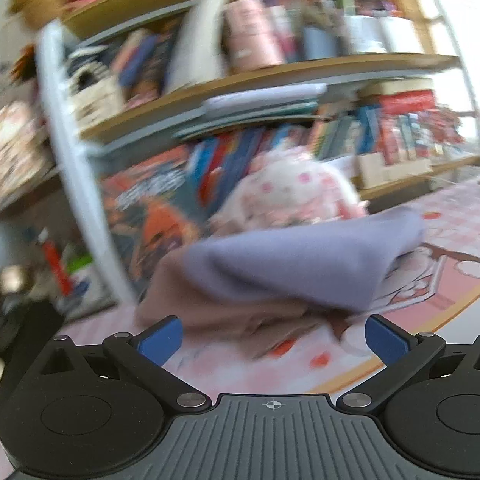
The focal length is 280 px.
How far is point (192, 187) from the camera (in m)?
0.433
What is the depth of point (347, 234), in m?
0.270
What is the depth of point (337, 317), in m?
0.280
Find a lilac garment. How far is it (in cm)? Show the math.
Position in the image: (335, 263)
Opposite edges: (200, 288), (398, 256)
Apparent size = sqrt((398 - 200)^2 + (288 - 256)^2) = 201 px
True size ≈ 19.5 cm
Depth = focal length * true size / apparent size = 280 * 19.5 / 201 = 27.2 cm
